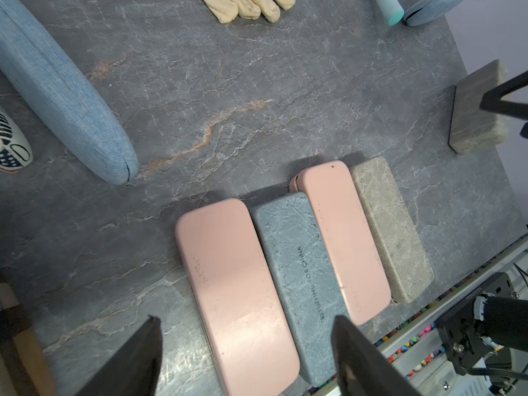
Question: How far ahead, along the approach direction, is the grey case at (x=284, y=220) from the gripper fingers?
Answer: Estimated 13.1 centimetres.

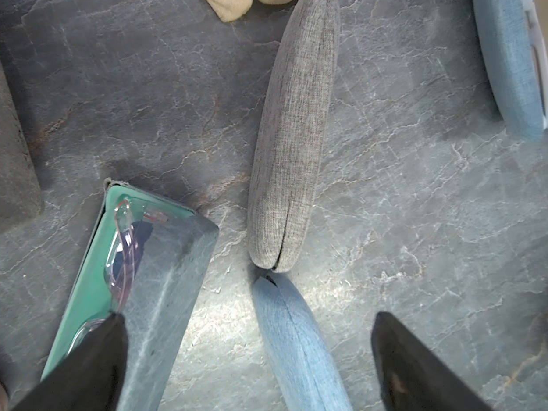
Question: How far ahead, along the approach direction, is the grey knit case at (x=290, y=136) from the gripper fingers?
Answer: Estimated 8.6 centimetres.

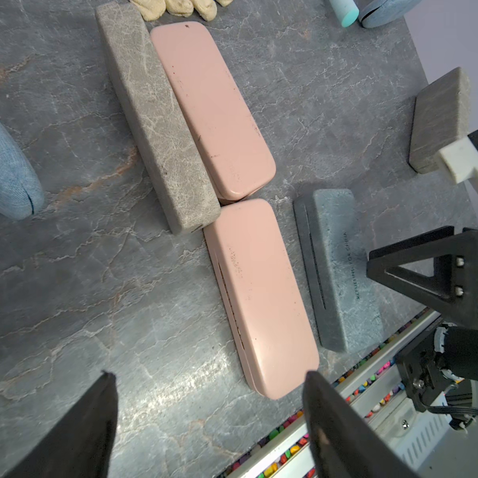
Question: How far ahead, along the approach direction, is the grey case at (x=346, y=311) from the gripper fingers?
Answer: Estimated 14.8 centimetres.

